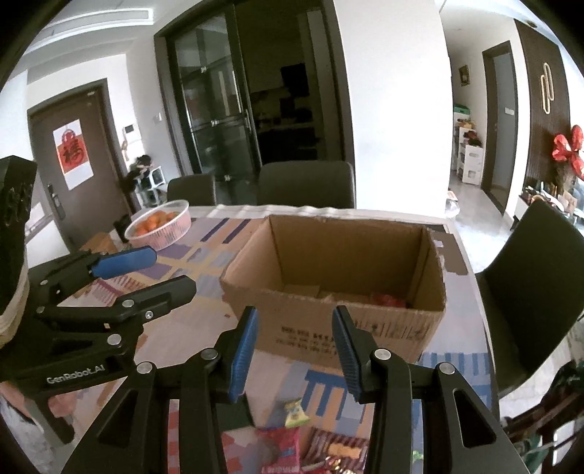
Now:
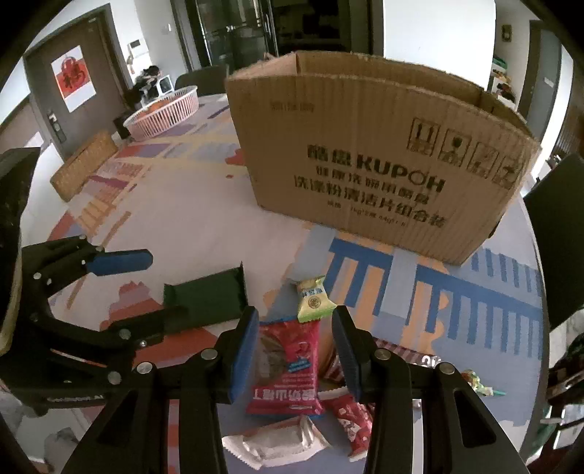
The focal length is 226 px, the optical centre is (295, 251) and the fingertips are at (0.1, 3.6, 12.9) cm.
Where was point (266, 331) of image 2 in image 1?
[266, 434]
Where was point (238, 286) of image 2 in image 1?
[245, 407]
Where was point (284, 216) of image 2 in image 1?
[271, 354]
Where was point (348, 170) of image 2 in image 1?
[308, 338]
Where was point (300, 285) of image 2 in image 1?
[285, 406]
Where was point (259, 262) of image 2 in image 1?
[257, 389]
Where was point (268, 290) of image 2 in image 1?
[264, 408]
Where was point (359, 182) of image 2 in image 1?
[317, 344]
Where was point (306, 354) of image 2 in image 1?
[292, 446]
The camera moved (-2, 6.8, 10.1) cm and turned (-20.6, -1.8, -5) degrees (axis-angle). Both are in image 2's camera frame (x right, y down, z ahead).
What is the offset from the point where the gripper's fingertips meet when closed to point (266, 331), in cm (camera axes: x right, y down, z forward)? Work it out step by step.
In image 1: (266, 434)
Lens distortion: too large to triangulate
Depth ≈ 16.3 cm
Right of the camera ≈ -2.1 cm
Down from the camera ≈ 6.1 cm
Offset = (right, down, depth) - fingertips = (-2.1, 6.1, 16.3) - (0.1, 3.6, 12.9) = (-2.2, 2.5, 3.4) cm
Is that point where the fingertips would close? no
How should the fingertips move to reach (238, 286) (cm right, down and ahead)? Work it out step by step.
In image 1: (245, 407)
Lens distortion: too large to triangulate
Depth ≈ 18.6 cm
Right of the camera ≈ -4.9 cm
Down from the camera ≈ 3.0 cm
Offset = (right, down, depth) - fingertips = (-4.9, 3.0, 18.6) - (0.1, 3.6, 12.9) = (-5.0, -0.6, 5.7) cm
Is that point where the fingertips would close? no
